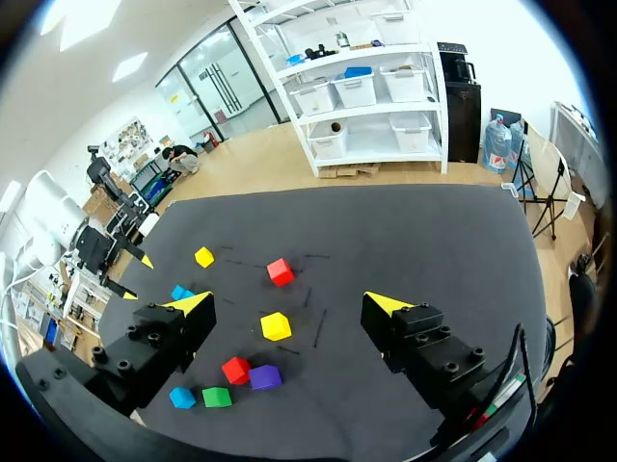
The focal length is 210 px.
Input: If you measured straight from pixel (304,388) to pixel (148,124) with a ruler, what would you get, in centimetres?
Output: Just about 530.4 centimetres.
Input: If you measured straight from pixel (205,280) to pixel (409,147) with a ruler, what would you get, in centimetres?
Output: Just about 154.5 centimetres.
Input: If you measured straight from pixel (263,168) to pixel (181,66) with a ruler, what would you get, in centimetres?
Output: Just about 333.7 centimetres.
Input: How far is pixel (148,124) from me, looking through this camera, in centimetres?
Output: Pixel (148,124) sits about 339.0 centimetres away.
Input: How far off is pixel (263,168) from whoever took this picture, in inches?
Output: It's about 94.2 inches away.
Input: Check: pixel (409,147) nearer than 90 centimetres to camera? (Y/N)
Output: N
